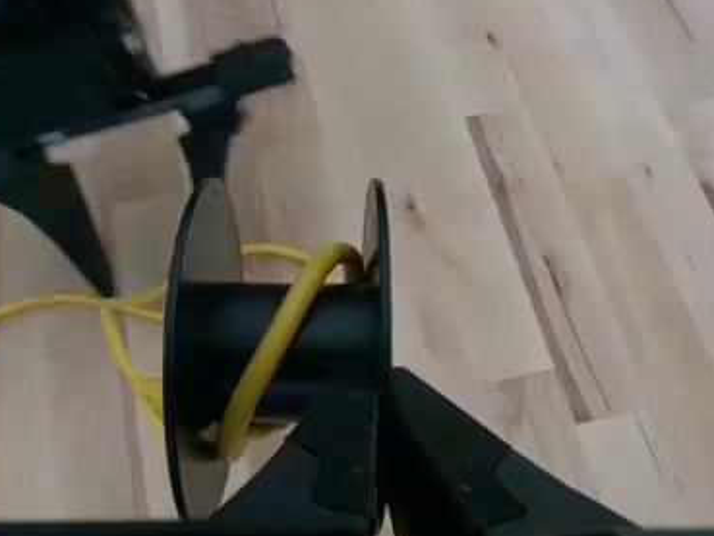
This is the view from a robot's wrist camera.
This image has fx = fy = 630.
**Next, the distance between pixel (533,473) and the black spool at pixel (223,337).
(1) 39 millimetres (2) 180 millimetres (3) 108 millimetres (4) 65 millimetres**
4

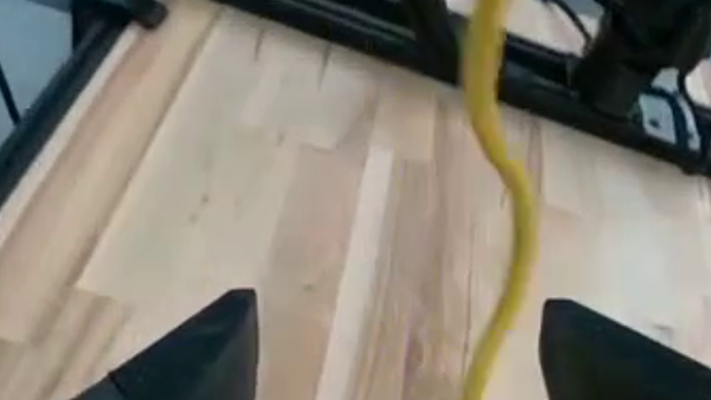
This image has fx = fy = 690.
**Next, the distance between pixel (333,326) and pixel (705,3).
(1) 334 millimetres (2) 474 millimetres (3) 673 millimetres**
1

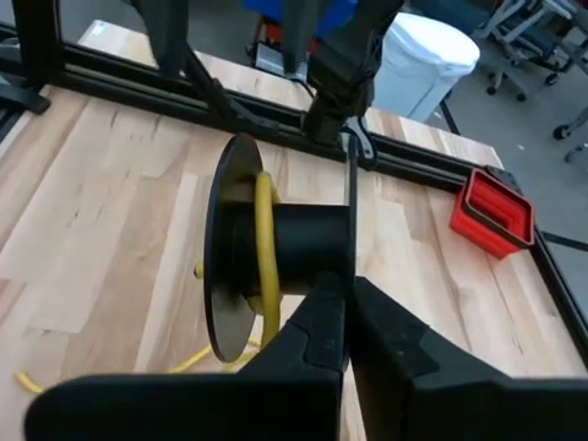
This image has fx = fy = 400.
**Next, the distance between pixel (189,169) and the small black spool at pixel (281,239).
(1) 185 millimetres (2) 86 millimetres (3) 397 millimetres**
3

